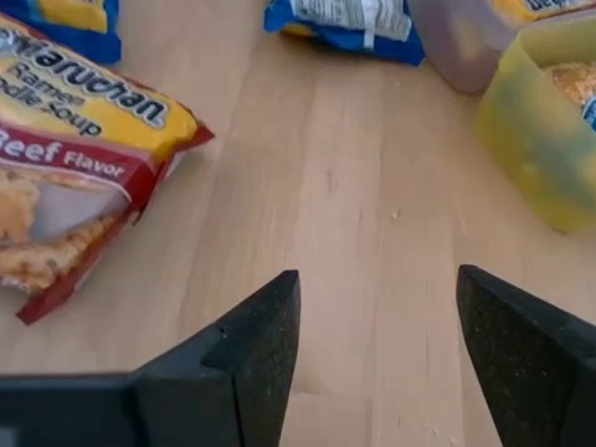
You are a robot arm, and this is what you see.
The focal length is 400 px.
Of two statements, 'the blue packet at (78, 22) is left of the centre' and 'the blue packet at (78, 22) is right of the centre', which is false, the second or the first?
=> the second
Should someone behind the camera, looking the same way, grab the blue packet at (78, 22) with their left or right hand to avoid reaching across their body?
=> left
